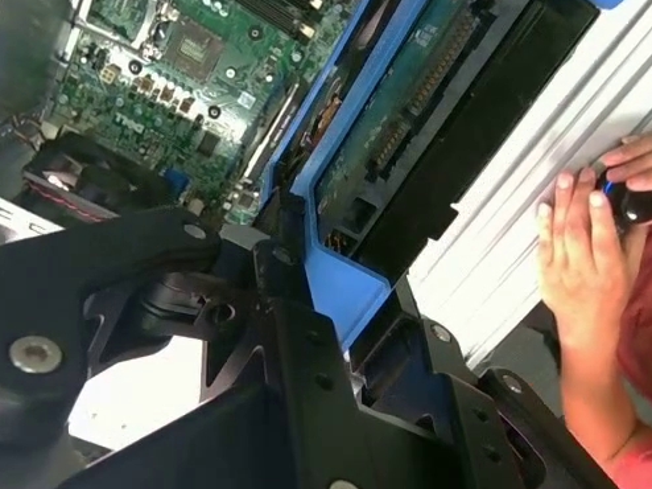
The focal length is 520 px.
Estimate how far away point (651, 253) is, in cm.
66.7
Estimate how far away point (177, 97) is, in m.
0.458
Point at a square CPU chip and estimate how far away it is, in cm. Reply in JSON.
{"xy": [193, 52], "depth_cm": 43.8}
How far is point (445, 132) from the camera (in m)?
0.121
